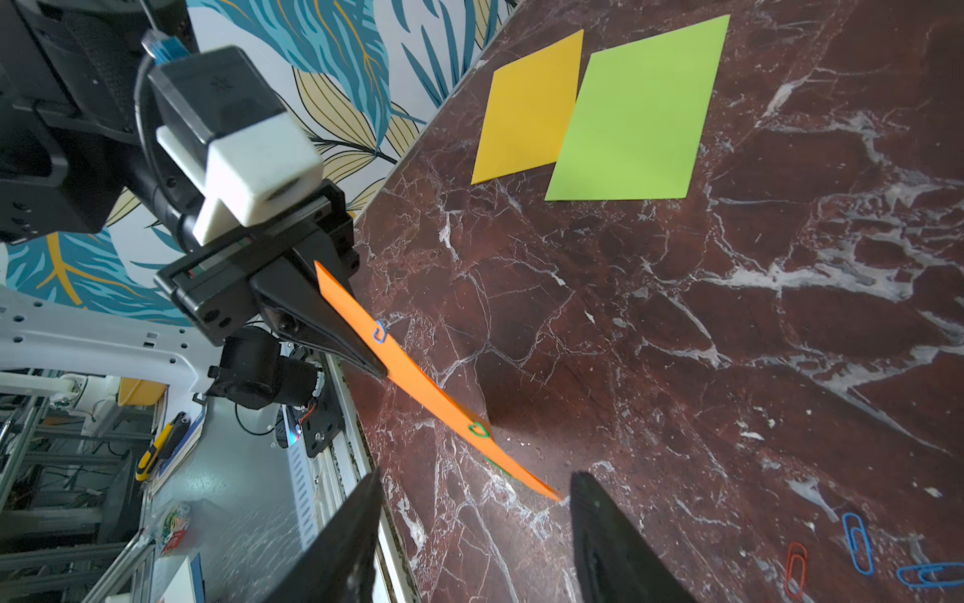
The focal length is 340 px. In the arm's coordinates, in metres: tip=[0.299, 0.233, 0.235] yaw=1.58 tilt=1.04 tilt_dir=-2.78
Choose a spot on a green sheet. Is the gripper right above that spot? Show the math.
Green sheet: pixel (630, 143)
Where the gripper would land: (620, 490)
Gap right in the picture ≈ 0.072 m
Gap up in the picture ≈ 0.314 m
Picture right, in the arm's axes = (cos(yaw), sin(yaw)) = (cos(1.58), sin(1.58)) = (-0.009, 1.000)
Picture up, in the arm's axes = (-sin(yaw), cos(yaw)) = (-1.000, -0.009)
Move = gap right × picture right + gap up × picture up = 0.072 × (-0.009, 1.000) + 0.314 × (-1.000, -0.009) = (-0.315, 0.069) m
New position = tip + move = (0.299, 0.233) + (-0.315, 0.069) = (-0.016, 0.302) m
Length of the move = √((-0.315)² + 0.069²) = 0.322 m
Lined up (within 0.02 m)? 0.322 ≥ 0.02, so no
